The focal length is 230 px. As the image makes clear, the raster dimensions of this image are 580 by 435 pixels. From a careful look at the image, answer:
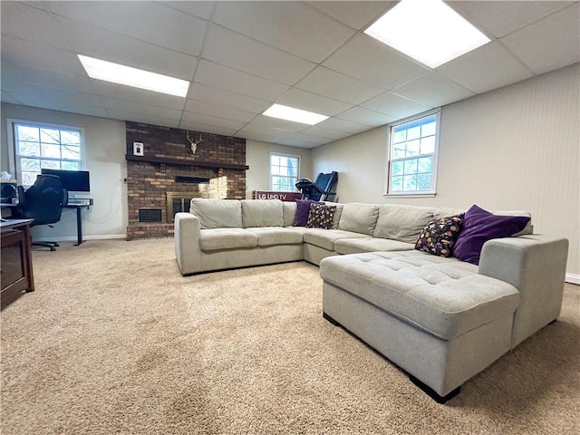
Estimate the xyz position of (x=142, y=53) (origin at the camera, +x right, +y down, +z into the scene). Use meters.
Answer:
(-1.52, -1.69, 2.39)

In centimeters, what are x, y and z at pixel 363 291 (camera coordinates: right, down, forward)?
(40, 40, 126)

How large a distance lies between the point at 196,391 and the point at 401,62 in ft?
10.5

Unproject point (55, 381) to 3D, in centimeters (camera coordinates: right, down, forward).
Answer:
(-104, 73, 103)

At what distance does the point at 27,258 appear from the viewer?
1928 millimetres

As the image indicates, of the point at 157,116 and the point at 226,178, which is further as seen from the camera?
the point at 226,178

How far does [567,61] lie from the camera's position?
234 centimetres

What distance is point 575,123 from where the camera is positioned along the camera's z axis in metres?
2.40

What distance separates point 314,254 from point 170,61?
270 cm

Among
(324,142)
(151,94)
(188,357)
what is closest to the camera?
(188,357)

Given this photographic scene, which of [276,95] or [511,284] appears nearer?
[511,284]

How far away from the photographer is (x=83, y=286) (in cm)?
210

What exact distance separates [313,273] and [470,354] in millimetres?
1686

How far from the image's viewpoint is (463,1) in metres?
1.71

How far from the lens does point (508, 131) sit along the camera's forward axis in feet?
9.49

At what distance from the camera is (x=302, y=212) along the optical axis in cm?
362

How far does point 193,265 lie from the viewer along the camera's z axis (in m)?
2.44

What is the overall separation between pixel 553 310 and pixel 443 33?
2.38 meters

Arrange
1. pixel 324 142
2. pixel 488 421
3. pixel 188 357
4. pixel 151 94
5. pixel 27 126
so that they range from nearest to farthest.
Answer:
1. pixel 488 421
2. pixel 188 357
3. pixel 151 94
4. pixel 27 126
5. pixel 324 142

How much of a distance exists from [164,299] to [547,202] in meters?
4.06

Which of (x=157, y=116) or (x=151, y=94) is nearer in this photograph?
(x=151, y=94)

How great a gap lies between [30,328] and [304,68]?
10.5ft

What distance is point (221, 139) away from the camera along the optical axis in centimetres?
559
